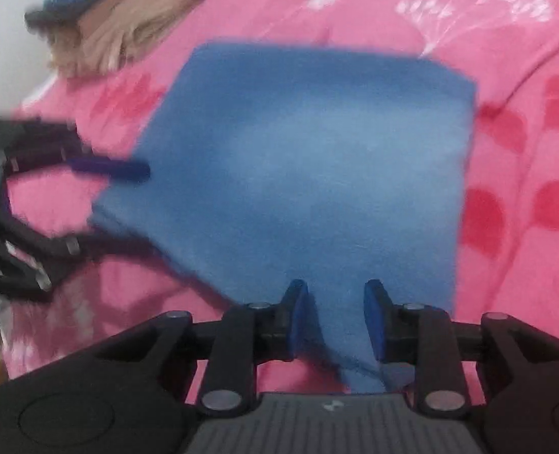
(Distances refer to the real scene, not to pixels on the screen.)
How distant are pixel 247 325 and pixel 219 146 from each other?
167mm

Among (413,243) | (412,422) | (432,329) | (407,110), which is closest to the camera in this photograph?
(412,422)

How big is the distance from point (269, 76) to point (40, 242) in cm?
18.8

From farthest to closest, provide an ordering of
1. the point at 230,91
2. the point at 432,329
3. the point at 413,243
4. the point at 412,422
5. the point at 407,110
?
the point at 230,91 → the point at 407,110 → the point at 413,243 → the point at 432,329 → the point at 412,422

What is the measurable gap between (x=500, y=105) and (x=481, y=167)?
0.068 meters

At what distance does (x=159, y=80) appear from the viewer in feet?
1.411

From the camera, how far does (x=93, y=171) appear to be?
0.229 m

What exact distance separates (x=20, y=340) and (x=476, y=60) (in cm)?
49.2

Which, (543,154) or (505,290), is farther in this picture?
(543,154)

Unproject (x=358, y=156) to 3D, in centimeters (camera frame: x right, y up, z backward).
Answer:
(4.6, 4.1, -21.3)

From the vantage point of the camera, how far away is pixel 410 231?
188 millimetres

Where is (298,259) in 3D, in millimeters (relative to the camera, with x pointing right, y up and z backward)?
(9, -16, -187)

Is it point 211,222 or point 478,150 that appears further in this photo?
point 478,150

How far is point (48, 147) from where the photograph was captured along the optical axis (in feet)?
0.721

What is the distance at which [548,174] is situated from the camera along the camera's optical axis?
21.5 centimetres

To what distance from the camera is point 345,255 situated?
18.7 centimetres

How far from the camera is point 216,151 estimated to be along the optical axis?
0.233 metres

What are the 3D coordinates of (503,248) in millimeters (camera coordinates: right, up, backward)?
(134, -15, -201)

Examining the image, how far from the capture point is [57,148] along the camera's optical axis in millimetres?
221

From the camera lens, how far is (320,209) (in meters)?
0.201

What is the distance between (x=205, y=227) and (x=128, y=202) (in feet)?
0.194

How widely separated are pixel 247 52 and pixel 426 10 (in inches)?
8.54

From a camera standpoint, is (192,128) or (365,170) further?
(192,128)
